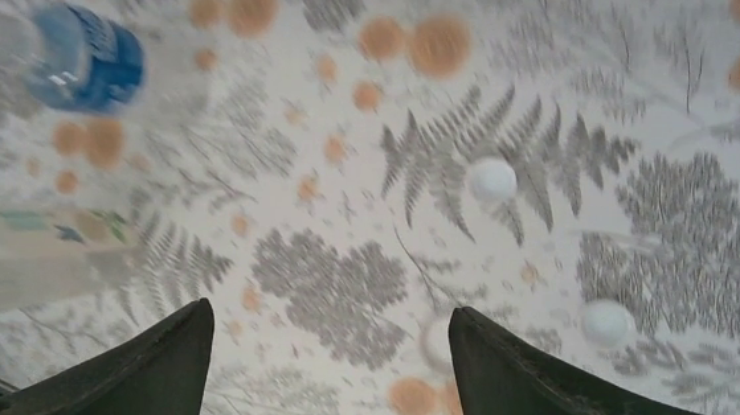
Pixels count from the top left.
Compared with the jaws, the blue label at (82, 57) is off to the left.
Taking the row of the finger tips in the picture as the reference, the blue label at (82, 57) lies above it.
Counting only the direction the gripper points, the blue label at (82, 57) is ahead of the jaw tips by 196 millimetres.
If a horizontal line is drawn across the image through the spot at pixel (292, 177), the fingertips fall below it.
